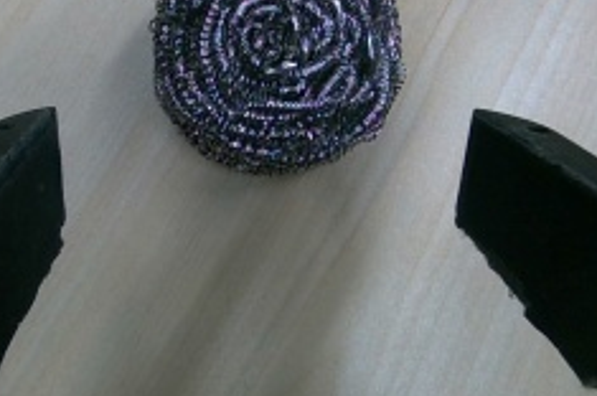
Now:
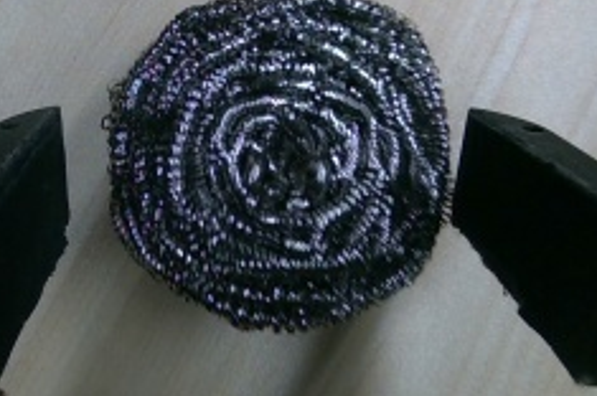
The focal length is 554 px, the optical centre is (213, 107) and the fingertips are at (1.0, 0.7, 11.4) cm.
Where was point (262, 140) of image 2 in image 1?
[265, 22]
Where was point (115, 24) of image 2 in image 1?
out of view
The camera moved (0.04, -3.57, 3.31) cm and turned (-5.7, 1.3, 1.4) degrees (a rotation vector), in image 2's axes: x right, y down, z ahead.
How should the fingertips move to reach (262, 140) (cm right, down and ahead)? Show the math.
In image 1: (265, 22)
Lens distortion: small
Corrected for the turn = (265, 22) rotated by (5.7, -1.3, -1.4) degrees = (250, -36)
Parallax in y = -36 - 140 = -176 px
Pixels from centre = -36 - 107 = -143 px
Depth = (focal length × move down - pixels from centre × move ahead) / parallax = (554 × (-3.57) - (-143) × 3.31) / (-176) = (-1977.78 - (-473.33)) / (-176) = -1504.45 / (-176) = 8.5 cm
Right of the camera = (x - centre x) × depth / focal length = (262 - 213) × 8.5 / 554 = 0.8 cm
Down from the camera = (y - centre y) × depth / focal length = (140 - 107) × 8.5 / 554 = 0.5 cm
From the fingertips = (right, down, depth) - fingertips = (0.8, 0.5, 8.5) - (1.0, 0.7, 11.4) = (-0.2, -0.2, -2.9) cm
If I closed now, would that point be between the fingertips? maybe
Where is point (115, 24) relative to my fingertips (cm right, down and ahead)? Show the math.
In image 1: out of view, so can't triangulate
Depth by eye ≈ 12.6 cm
Right of the camera = (x - centre x) × depth / focal length = (115 - 213) × 12.6 / 554 = -2.2 cm
Down from the camera = (y - centre y) × depth / focal length = (24 - 107) × 12.6 / 554 = -1.9 cm
From the fingertips = (right, down, depth) - fingertips = (-2.2, -1.9, 12.6) - (1.0, 0.7, 11.4) = (-3.2, -2.6, 1.2) cm
If I closed now, would that point be between the fingertips? no
